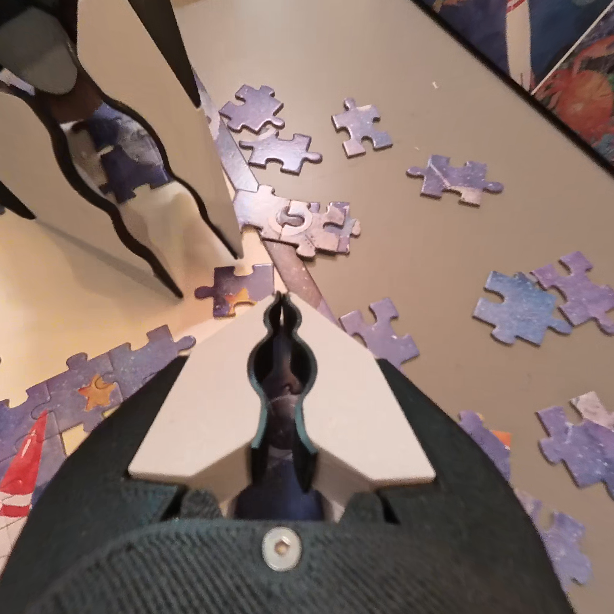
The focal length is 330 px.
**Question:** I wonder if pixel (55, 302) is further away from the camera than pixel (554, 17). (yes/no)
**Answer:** no

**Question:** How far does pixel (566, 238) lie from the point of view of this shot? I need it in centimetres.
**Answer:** 17.9 cm

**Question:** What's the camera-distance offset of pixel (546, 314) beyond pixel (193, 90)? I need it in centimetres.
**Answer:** 4.1 cm

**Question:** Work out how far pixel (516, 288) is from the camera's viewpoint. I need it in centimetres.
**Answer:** 16.8 cm

